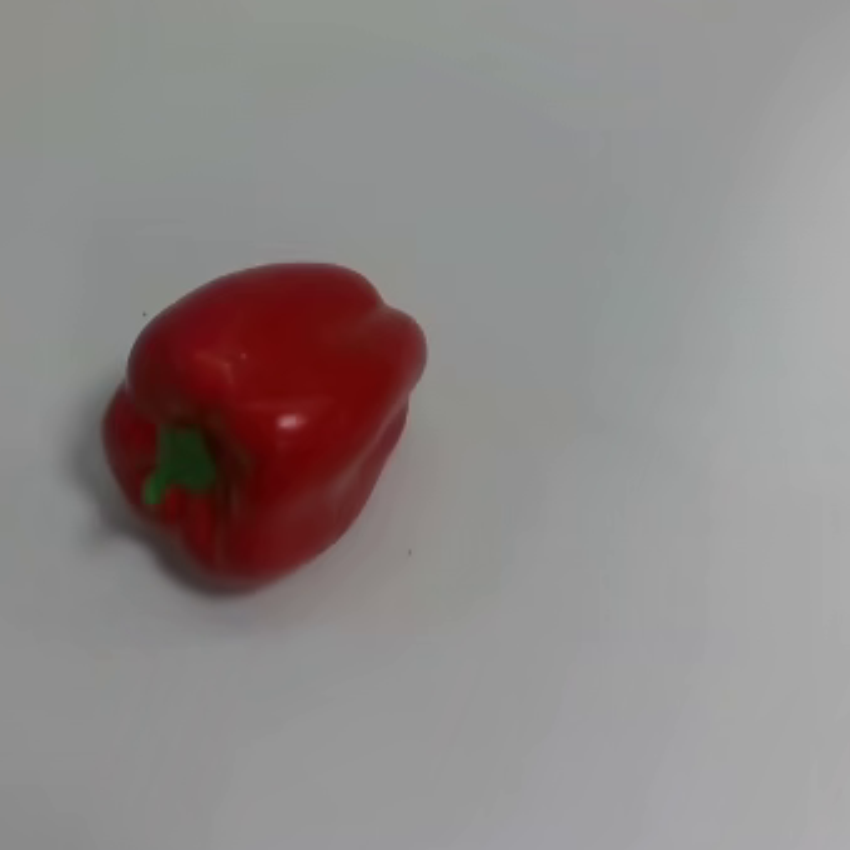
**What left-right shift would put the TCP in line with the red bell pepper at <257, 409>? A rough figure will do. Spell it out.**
four centimetres to the left

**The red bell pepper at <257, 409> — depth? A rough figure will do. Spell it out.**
thirty-seven centimetres

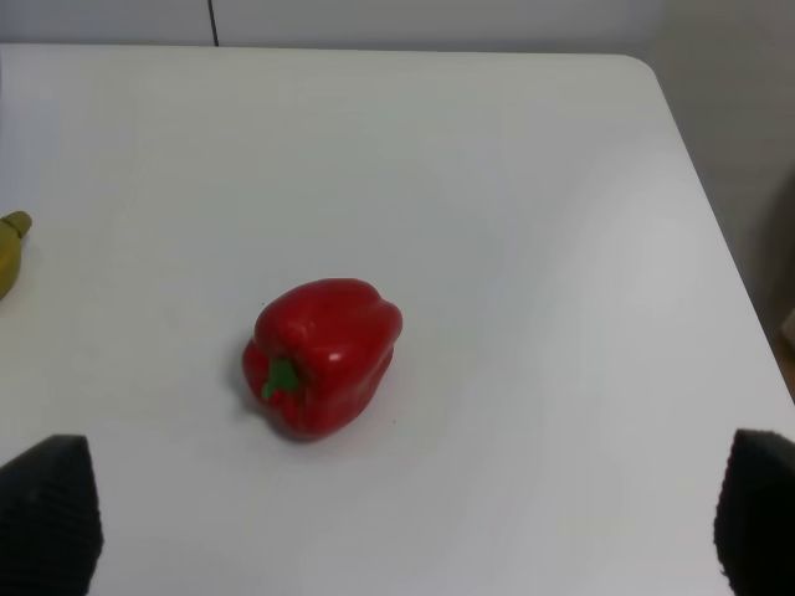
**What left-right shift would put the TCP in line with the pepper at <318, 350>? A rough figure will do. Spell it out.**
four centimetres to the left

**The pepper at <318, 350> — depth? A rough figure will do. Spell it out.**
thirty-seven centimetres

